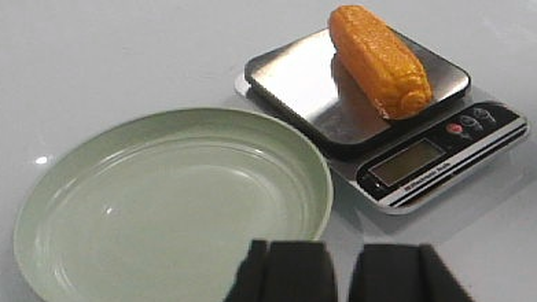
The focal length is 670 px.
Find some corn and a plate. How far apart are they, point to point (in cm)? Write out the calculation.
Corn: at (386, 69), depth ≈ 46.2 cm
Plate: at (132, 236), depth ≈ 44.0 cm
Difference across the image ≈ 20.1 cm
Depth difference = 46.2 - 44.0 = 2.2 cm
Straight-line distance = √(difference across the image² + depth difference²) = √(20.1² + 2.2²) = 20.2 cm
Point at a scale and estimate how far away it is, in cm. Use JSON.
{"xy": [401, 164], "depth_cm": 46.2}
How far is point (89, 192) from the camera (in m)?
0.468
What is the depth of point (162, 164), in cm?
49.6
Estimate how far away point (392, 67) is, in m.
0.461
